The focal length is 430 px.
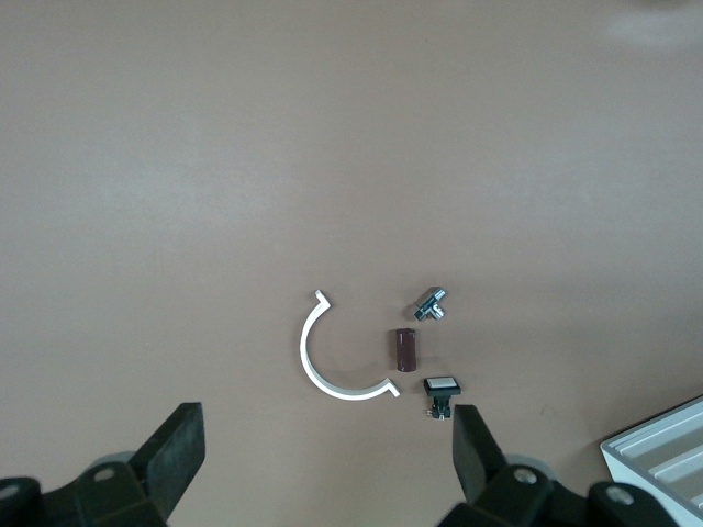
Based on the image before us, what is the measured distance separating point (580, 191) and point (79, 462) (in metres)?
0.88

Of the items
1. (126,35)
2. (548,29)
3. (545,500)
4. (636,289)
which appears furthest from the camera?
(636,289)

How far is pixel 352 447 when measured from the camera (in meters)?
0.67

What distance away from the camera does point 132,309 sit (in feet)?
2.06

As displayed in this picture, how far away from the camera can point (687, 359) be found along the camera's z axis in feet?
2.29

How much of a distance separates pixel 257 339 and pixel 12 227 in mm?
385

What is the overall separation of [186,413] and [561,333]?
0.67m

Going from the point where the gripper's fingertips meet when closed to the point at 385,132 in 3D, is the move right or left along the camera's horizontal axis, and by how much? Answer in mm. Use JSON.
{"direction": "right", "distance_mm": 55}

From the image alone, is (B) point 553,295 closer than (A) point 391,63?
No

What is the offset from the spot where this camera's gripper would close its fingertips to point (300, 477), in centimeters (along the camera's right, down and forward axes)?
(-7.6, 26.8, 50.5)

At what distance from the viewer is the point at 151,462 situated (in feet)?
0.38

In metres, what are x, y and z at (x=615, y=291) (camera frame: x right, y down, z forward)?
(0.418, 0.037, 0.678)

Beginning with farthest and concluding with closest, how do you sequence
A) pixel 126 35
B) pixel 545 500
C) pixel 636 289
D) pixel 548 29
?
pixel 636 289
pixel 548 29
pixel 126 35
pixel 545 500

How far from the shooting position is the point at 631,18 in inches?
25.17

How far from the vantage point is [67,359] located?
0.63 meters

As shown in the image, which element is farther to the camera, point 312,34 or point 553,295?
point 553,295

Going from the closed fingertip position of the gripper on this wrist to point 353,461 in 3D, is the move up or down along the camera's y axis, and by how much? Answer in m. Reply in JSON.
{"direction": "down", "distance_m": 0.245}

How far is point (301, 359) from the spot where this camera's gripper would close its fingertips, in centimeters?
47.7

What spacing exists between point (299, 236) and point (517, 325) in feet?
1.21

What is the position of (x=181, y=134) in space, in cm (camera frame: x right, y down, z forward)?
(-25.0, -19.3, 61.1)

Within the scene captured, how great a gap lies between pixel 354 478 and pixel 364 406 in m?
0.12

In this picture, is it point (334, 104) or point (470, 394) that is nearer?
point (334, 104)

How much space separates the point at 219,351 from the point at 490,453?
0.58 metres

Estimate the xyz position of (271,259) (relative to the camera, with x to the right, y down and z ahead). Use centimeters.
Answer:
(-12.4, -1.3, 63.6)

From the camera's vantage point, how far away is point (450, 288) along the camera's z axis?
0.66 metres

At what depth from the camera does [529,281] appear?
0.67 meters

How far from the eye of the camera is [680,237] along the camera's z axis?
2.221 ft
